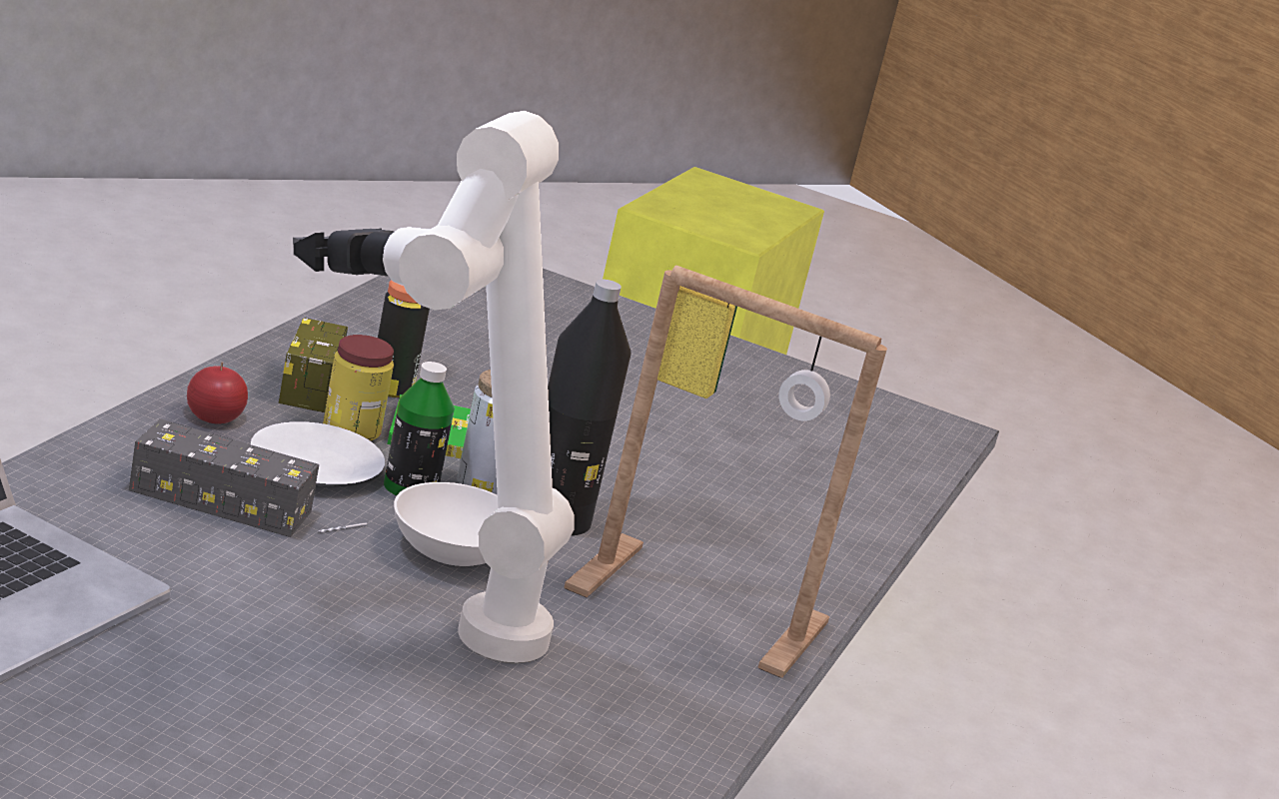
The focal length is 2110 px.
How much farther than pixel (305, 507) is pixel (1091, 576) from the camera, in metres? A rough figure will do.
2.3

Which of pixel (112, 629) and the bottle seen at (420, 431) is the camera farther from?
bottle seen at (420, 431)

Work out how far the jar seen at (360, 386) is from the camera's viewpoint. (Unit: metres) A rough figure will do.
2.6

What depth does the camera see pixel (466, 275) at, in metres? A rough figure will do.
2.0

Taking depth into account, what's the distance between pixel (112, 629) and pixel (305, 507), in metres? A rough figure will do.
0.3

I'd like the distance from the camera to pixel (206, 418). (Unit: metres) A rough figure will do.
2.6

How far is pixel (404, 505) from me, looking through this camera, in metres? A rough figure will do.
2.4

